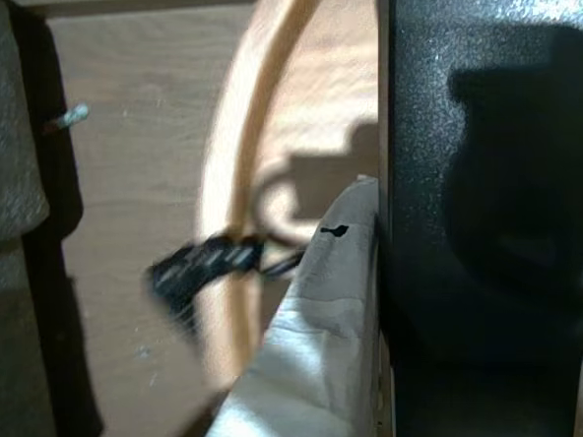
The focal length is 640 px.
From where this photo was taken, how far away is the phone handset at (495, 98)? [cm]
10.6 centimetres, roughly.

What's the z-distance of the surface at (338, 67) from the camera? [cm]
The camera is 22.4 centimetres from the surface at (338, 67).

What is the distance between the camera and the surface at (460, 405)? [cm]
12.0 centimetres, roughly.

